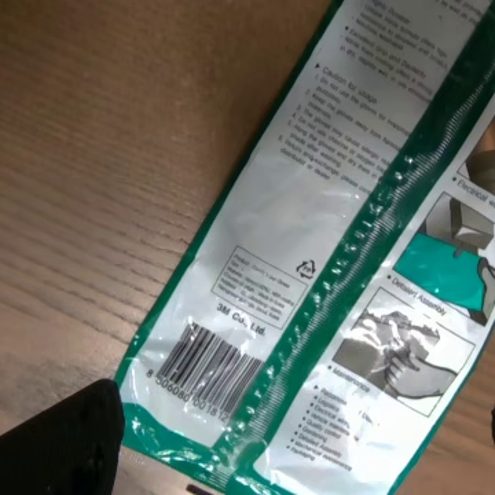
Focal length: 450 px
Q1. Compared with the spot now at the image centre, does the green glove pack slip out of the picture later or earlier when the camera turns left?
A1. earlier

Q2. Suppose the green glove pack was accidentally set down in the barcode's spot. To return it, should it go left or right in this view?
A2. right

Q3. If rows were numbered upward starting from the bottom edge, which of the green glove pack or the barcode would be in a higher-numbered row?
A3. the green glove pack

